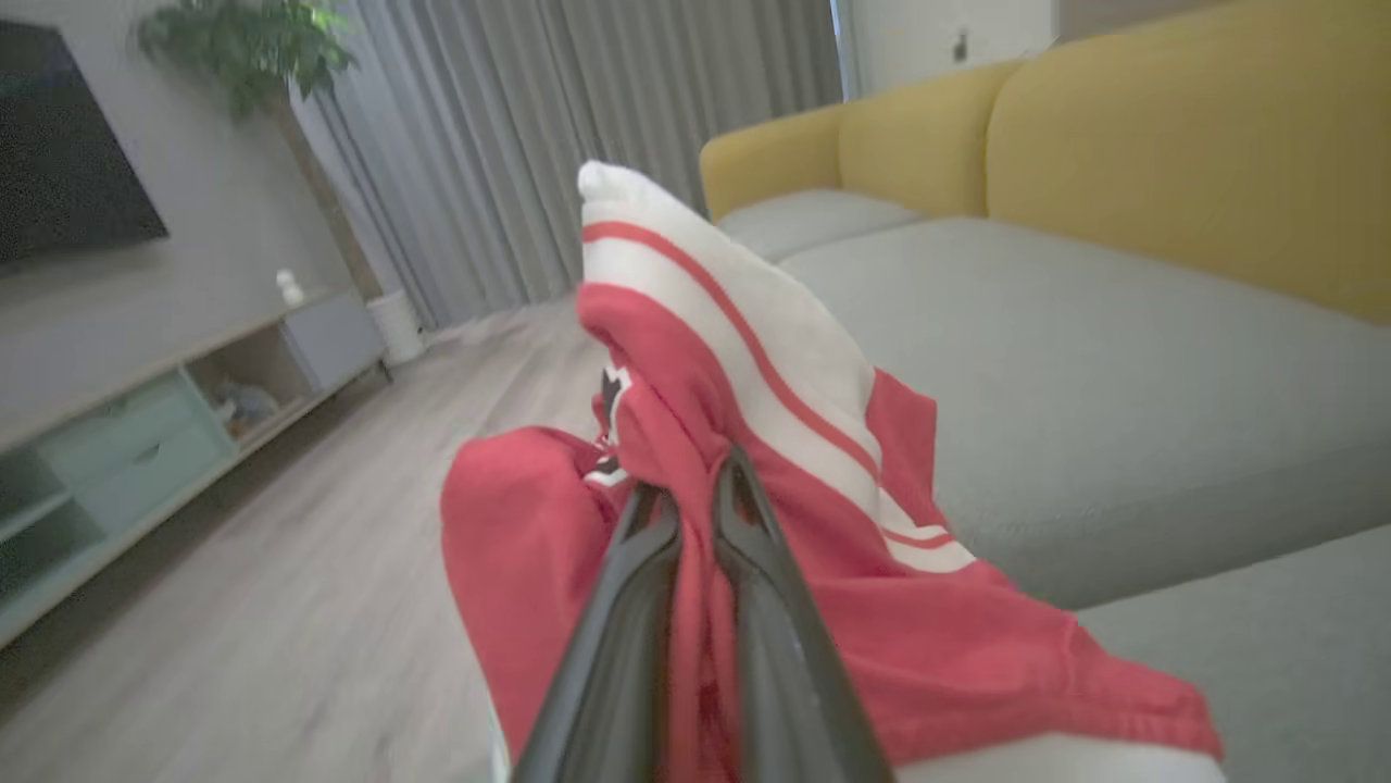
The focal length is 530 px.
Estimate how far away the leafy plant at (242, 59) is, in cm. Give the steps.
Real span ≈ 71.9 cm
Edge pixels: (168, 59), (353, 59)
Span in the image = 353 - 168 = 185 px
Depth = focal length * real span / span in the image = 530 * 71.9 / 185 = 206.0 cm
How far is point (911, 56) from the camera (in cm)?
214.0
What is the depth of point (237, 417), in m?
1.885
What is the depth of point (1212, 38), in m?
0.707
